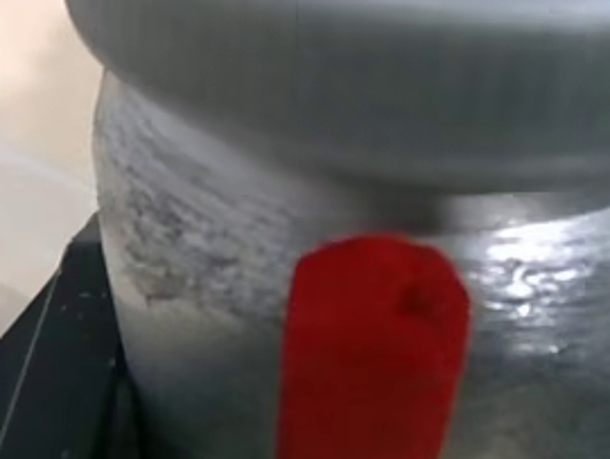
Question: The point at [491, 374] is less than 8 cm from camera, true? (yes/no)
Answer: Yes

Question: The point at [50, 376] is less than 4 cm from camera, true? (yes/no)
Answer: No

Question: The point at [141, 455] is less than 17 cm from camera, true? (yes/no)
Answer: Yes

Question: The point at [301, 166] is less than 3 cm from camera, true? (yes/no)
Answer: No

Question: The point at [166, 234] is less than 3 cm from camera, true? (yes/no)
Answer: No

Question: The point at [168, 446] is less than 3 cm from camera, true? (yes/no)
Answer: No

